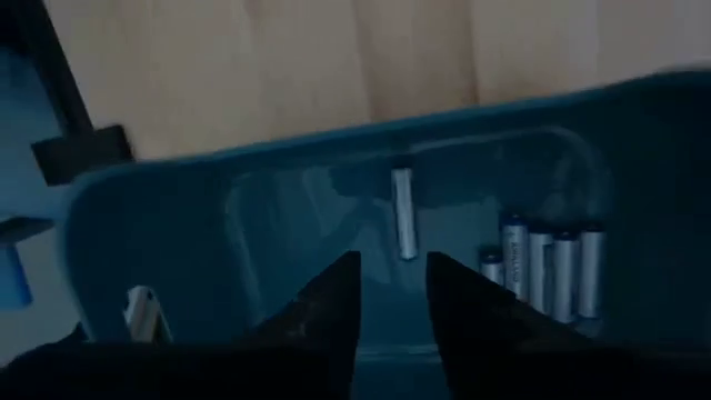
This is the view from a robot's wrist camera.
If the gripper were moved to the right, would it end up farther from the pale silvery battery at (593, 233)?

no

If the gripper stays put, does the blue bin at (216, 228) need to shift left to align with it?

no

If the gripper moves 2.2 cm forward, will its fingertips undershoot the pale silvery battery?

yes

